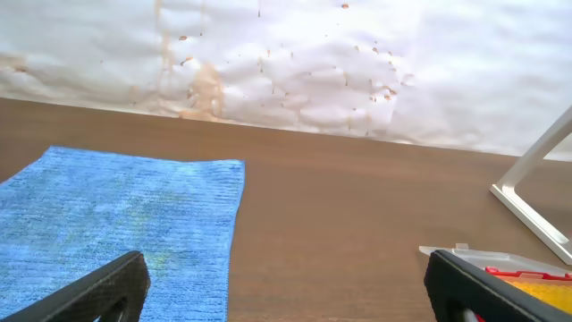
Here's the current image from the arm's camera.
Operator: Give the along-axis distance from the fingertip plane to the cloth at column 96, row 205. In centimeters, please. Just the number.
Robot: 20.4
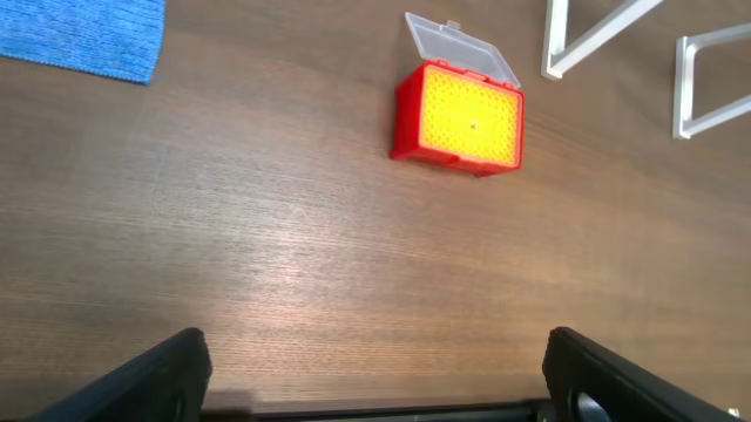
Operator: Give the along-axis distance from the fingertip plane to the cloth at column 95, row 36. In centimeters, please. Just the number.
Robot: 24.0
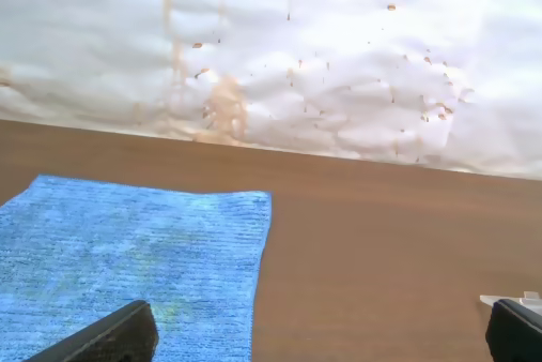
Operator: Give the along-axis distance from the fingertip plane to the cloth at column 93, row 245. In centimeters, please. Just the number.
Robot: 20.4
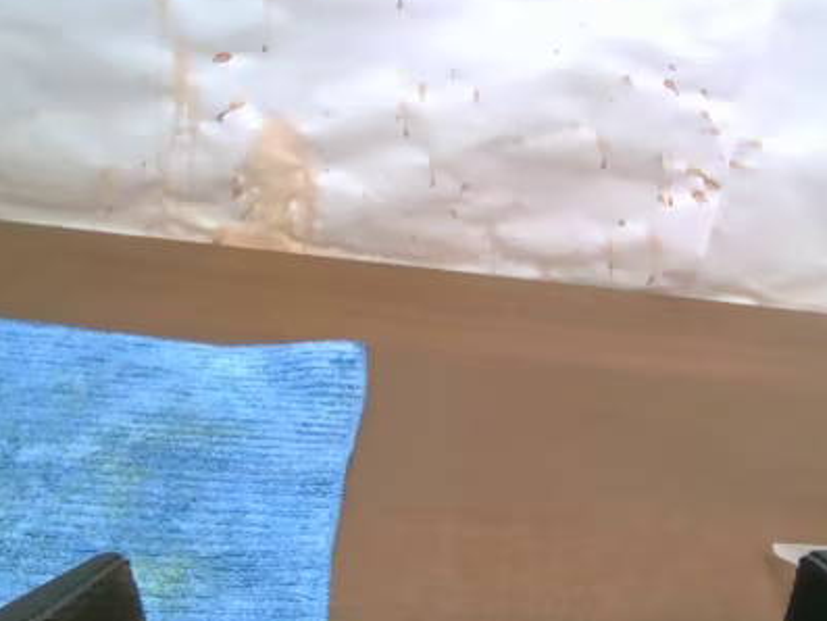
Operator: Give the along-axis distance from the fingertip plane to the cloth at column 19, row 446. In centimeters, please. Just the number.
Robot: 20.4
